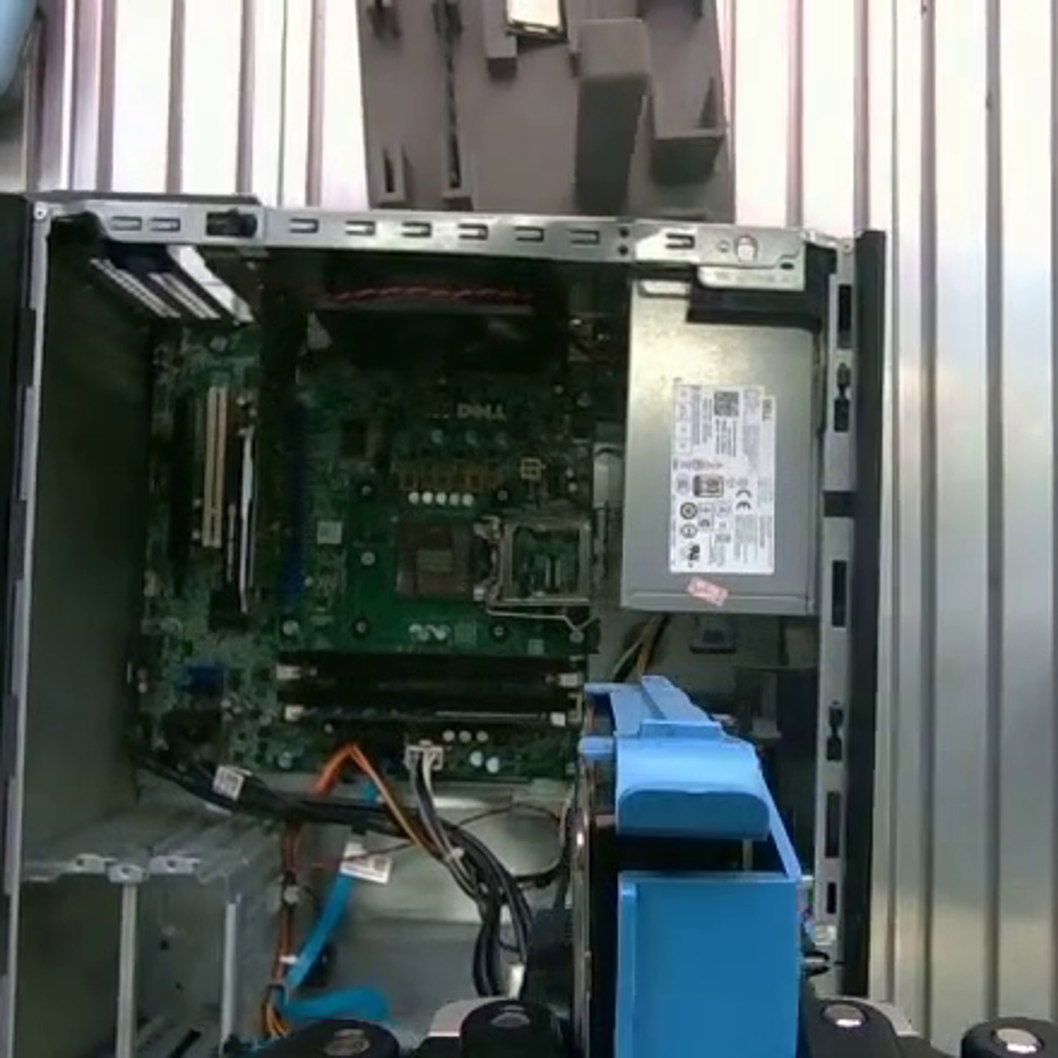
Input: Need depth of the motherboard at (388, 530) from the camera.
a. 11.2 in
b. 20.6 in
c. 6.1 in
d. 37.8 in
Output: b.
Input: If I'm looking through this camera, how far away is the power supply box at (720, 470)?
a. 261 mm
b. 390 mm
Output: b.
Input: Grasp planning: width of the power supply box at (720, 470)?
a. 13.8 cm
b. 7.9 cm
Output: b.
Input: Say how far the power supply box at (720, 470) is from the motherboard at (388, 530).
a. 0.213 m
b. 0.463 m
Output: a.
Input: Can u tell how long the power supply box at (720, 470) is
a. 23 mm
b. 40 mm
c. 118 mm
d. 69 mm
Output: c.
